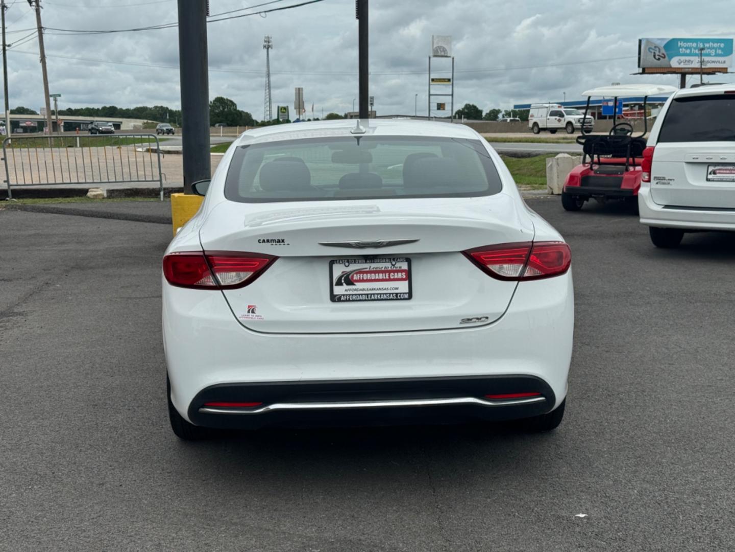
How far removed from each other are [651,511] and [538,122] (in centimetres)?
5872

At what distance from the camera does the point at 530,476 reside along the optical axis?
393cm

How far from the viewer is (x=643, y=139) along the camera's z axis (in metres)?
14.5

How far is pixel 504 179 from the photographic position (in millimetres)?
4297

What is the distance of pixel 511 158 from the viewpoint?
3078cm

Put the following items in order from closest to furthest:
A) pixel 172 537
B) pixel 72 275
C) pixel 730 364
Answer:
pixel 172 537
pixel 730 364
pixel 72 275

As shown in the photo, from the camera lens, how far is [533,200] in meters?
17.4

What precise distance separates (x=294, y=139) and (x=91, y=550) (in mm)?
2376

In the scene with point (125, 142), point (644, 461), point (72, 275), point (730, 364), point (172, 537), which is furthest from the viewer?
point (125, 142)

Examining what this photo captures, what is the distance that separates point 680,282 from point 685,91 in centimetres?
255

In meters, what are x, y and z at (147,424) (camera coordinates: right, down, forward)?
(-1.19, 0.80, 4.68)

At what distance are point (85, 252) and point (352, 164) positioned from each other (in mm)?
7308

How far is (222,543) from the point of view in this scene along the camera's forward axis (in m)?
3.30

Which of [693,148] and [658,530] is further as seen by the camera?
[693,148]

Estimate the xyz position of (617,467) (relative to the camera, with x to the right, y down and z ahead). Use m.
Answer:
(1.16, 0.88, 4.01)

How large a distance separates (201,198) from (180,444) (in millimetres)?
6682

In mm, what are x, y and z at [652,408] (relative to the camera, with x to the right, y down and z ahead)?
(1589, 739, 4840)

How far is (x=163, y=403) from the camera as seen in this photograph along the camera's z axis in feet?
16.5

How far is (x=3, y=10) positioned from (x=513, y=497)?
7357 centimetres

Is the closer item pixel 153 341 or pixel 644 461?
pixel 644 461

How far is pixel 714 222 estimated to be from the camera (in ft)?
31.1

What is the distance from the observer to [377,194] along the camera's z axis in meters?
4.12

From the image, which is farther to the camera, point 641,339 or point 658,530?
point 641,339
